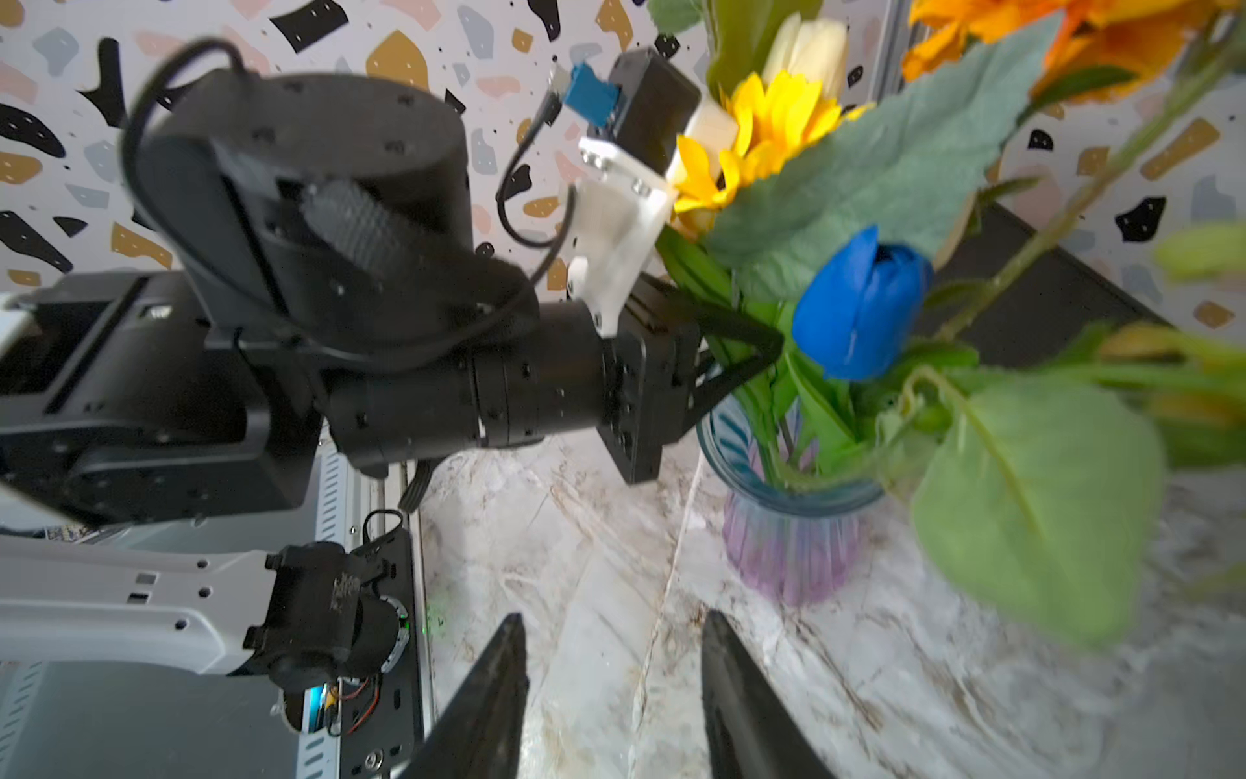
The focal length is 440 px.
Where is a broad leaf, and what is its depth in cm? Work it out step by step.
Location: (893, 171)
Edge pixels: (869, 111), (947, 238)
Size in pixels = √((947 − 869)² + (238 − 111)²) = 149 px
Real size ≈ 4.4 cm
Depth = focal length × real size ÷ size in pixels = 440 × 4.4 ÷ 149 = 13.0 cm
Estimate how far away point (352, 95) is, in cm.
11.2
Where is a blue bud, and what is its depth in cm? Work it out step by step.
Location: (858, 306)
Edge pixels: (815, 276), (906, 338)
Size in pixels = √((906 − 815)² + (338 − 276)²) = 110 px
Real size ≈ 3.2 cm
Depth = focal length × real size ÷ size in pixels = 440 × 3.2 ÷ 110 = 12.8 cm
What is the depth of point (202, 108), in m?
0.099
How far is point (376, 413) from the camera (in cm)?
15.2
